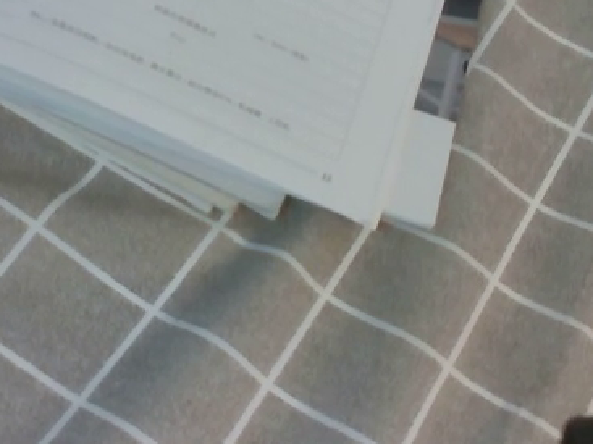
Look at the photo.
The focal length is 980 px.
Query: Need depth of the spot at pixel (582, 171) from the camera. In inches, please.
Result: About 14.8 inches.
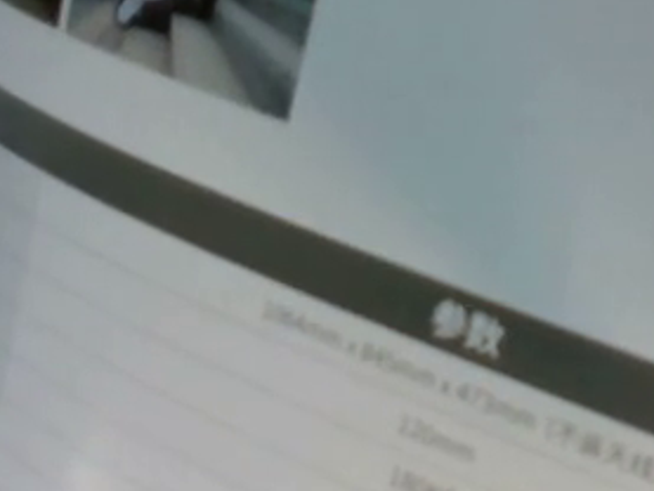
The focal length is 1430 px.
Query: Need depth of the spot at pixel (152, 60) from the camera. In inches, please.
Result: About 7.5 inches.
